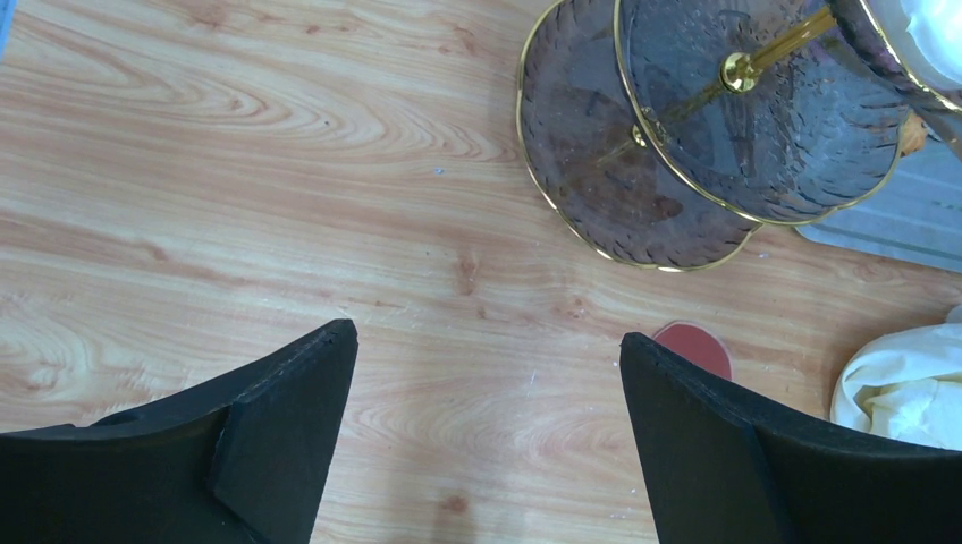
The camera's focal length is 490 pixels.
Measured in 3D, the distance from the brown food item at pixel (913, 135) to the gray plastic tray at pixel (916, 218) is 7.9 cm.
